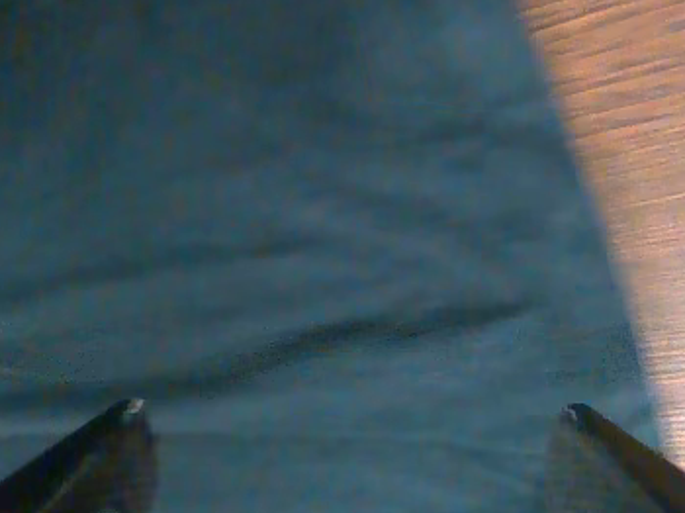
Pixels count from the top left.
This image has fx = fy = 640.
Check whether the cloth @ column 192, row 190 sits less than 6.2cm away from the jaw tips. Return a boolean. false
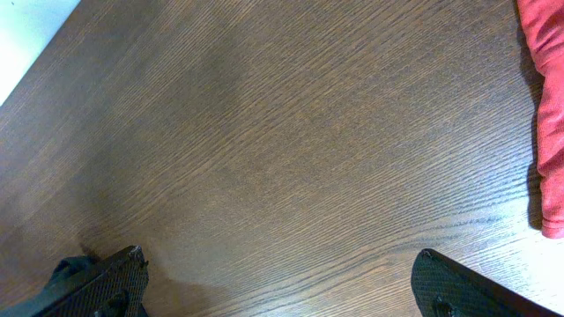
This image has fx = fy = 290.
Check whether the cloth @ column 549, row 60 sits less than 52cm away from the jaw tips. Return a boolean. true
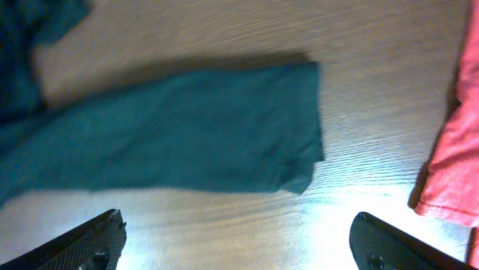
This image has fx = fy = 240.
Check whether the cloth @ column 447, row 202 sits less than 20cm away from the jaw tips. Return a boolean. false
